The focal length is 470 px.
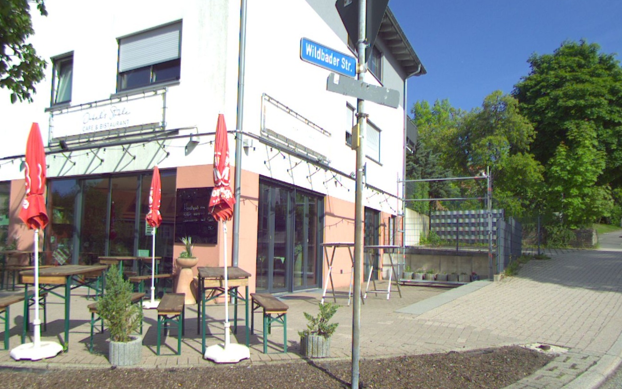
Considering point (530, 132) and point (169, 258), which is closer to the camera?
point (169, 258)

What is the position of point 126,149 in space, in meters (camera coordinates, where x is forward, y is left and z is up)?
(9.53, 3.86, 0.91)

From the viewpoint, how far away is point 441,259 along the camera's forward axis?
16.8m

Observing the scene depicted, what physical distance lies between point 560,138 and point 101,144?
86.4ft

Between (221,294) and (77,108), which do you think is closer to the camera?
(221,294)

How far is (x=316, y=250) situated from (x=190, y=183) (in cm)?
503

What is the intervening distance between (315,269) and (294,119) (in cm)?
406

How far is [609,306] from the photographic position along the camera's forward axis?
802 cm

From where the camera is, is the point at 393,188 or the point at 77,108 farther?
the point at 393,188

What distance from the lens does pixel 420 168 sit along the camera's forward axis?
2471cm

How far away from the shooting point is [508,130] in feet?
89.8

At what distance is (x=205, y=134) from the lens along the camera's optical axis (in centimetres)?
821

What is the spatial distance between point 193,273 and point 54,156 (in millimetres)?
3796

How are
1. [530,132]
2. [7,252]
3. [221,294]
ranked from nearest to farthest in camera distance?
[221,294]
[7,252]
[530,132]

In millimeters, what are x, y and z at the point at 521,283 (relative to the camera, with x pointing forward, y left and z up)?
(10674, -4442, -1835)

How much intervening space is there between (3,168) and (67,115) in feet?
9.08

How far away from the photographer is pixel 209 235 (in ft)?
27.7

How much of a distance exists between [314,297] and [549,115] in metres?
23.0

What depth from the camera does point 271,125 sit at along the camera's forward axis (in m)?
10.0

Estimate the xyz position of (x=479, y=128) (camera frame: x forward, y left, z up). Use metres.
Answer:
(26.93, -8.89, 3.35)

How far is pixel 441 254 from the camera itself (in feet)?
55.2

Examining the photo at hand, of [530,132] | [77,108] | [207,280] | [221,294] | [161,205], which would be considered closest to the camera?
[207,280]

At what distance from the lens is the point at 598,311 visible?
25.0 ft
